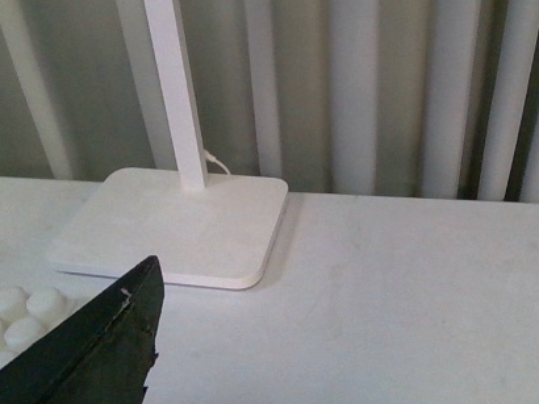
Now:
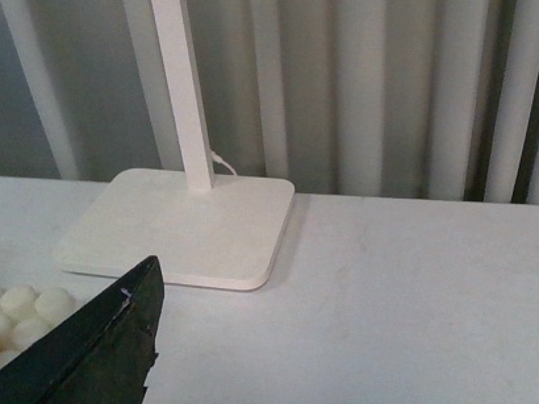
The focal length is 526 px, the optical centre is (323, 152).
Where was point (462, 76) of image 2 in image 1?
[455, 75]
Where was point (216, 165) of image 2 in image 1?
[209, 164]
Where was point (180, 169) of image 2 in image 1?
[174, 168]
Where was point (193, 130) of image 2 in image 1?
[186, 129]
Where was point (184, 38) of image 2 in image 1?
[177, 37]
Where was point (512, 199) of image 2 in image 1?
[505, 197]
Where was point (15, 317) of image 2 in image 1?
[6, 319]
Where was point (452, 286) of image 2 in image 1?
[446, 284]
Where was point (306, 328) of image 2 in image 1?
[300, 326]
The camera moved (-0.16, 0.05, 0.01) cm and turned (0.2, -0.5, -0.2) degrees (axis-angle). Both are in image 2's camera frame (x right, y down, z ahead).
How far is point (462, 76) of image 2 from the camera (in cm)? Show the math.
Match in image 1: (455, 75)
Lens distortion: small
Corrected for the turn = (455, 75) rotated by (-0.2, 0.5, 0.2) degrees = (460, 77)
Disparity in x = 460 − 462 = -2 px, too small to triangulate
Depth by eye ≈ 52.1 cm
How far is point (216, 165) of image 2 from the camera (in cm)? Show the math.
Match in image 1: (209, 164)
Lens distortion: small
Corrected for the turn = (209, 164) rotated by (-0.2, 0.5, 0.2) degrees = (214, 165)
Disparity in x = 214 − 216 = -2 px, too small to triangulate
Depth by eye ≈ 63.4 cm
